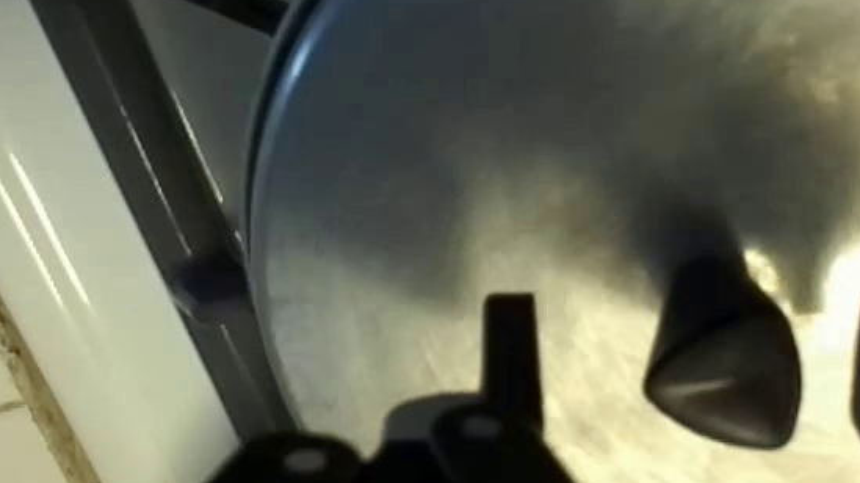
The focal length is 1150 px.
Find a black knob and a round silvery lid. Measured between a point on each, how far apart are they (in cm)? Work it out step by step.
Black knob: pixel (721, 386), depth ≈ 16.1 cm
Round silvery lid: pixel (735, 18), depth ≈ 17.1 cm
Gap across the image ≈ 5.3 cm
Depth gap = 17.1 - 16.1 = 1.0 cm
Straight-line distance = sqrt(gap across the image^2 + depth gap^2) = sqrt(5.3^2 + 1.0^2) = 5.4 cm
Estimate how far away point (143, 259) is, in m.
0.30
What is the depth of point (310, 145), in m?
0.19
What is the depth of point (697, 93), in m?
0.17
